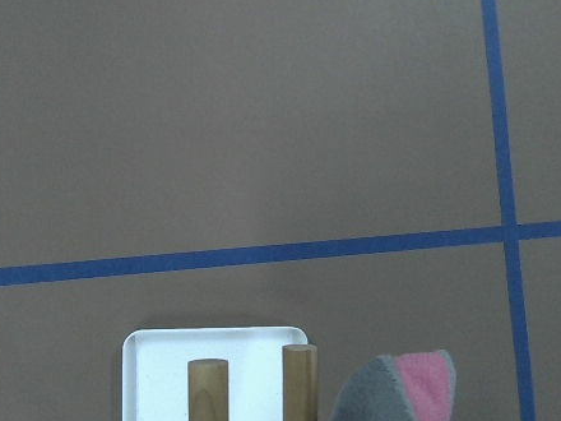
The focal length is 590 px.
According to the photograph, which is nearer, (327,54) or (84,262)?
(84,262)

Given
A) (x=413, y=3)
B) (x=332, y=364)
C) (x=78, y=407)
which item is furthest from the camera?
(x=413, y=3)

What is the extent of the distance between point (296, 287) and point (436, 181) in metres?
0.111

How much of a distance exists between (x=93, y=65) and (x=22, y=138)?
5.8 cm

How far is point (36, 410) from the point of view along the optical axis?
316 millimetres

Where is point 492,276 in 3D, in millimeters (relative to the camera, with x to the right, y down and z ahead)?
(133, 42, 379)

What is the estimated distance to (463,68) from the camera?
1.272ft

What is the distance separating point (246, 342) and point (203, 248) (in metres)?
0.061

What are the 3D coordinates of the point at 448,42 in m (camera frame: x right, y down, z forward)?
(0.105, -0.105, 0.387)

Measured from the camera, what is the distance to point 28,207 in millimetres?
325

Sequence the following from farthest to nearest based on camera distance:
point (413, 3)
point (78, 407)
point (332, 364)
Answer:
point (413, 3) > point (332, 364) > point (78, 407)

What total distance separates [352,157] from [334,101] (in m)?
0.036

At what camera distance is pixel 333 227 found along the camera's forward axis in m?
0.361

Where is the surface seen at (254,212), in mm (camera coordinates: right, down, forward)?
(-16, 1, 351)

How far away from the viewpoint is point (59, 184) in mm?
330

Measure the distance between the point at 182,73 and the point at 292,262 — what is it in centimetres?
12.9

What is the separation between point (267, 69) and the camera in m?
0.361

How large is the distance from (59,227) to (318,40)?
190 mm

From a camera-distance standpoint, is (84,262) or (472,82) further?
(472,82)

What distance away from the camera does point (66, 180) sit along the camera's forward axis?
13.02 inches

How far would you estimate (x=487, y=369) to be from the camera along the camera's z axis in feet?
1.224

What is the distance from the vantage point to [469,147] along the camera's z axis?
38.4 centimetres

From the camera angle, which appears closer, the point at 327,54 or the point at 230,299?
the point at 230,299
